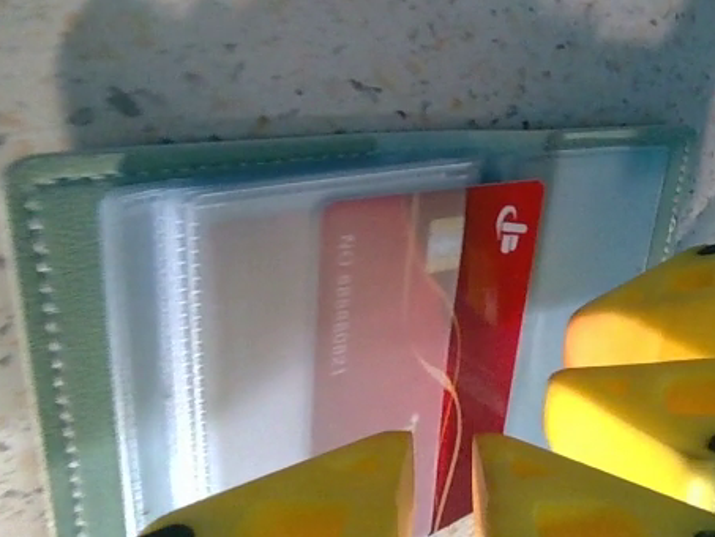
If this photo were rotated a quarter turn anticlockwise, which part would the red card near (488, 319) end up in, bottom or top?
Top.
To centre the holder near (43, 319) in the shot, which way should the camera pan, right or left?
Left.
